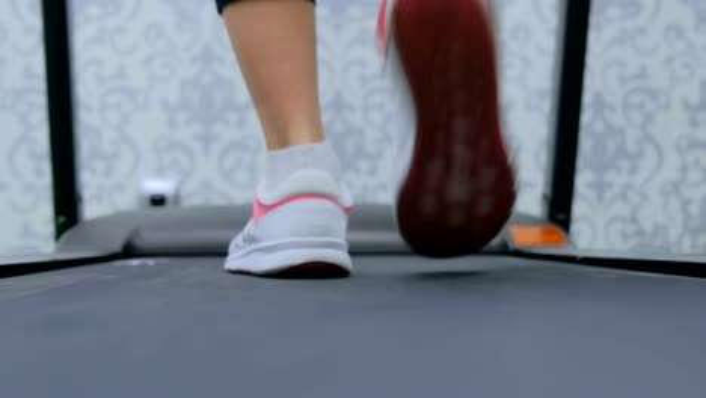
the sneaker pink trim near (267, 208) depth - 61 centimetres
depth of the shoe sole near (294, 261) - 57 centimetres
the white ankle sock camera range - 61 centimetres
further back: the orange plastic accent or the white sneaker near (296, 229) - The orange plastic accent
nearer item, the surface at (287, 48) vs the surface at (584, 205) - The surface at (287, 48)
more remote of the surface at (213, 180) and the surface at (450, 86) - The surface at (213, 180)
